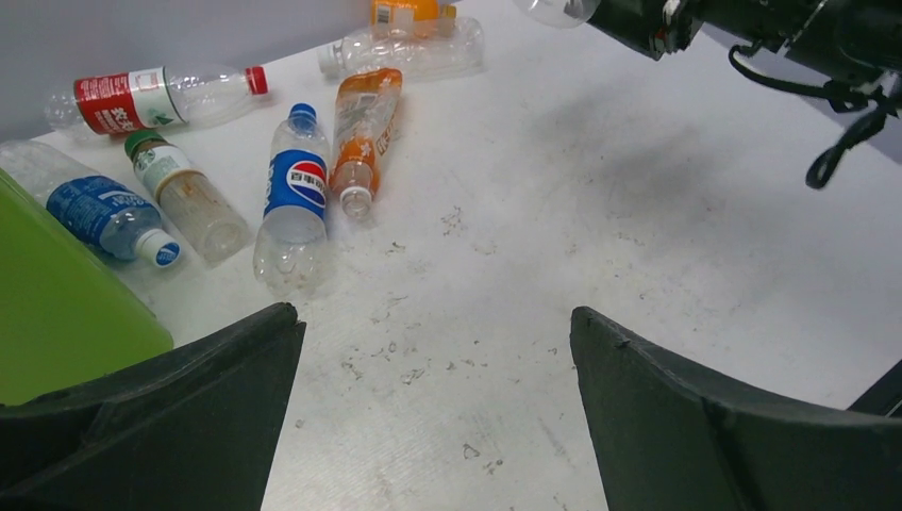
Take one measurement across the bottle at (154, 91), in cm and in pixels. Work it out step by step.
Actual size ~ 6.2 cm
Edge pixels: (152, 69), (159, 127)
Apparent size = sqrt((159 - 152)**2 + (127 - 69)**2) = 58 px
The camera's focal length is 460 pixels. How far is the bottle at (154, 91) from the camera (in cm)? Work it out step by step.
Depth = focal length * actual size / apparent size = 460 * 6.2 / 58 = 49.2 cm
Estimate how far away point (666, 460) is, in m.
0.081
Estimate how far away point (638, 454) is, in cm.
9.3
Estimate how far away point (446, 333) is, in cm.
42.4
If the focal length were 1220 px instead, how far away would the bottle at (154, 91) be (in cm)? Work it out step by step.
Depth = focal length * actual size / apparent size = 1220 * 6.2 / 58 = 130.4 cm
